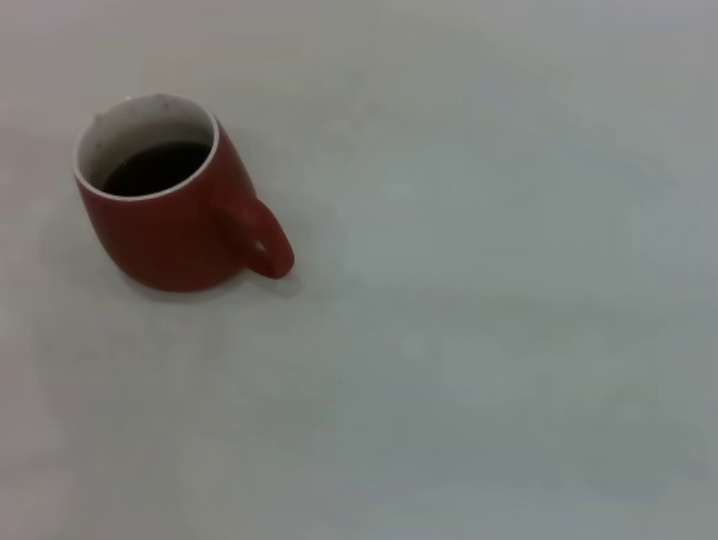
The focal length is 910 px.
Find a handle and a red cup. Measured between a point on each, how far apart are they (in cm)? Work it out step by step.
Handle: at (265, 248), depth ~ 54.5 cm
Red cup: at (185, 236), depth ~ 52.9 cm
Difference across the image ~ 4.2 cm
Depth difference = 54.5 - 52.9 = 1.6 cm
Straight-line distance = sqrt(difference across the image**2 + depth difference**2) = sqrt(4.2**2 + 1.6**2) = 4.5 cm
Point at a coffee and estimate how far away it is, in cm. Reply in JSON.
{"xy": [152, 172], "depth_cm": 56.0}
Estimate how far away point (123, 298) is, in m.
0.58
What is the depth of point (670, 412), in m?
0.54
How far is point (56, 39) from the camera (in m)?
0.68
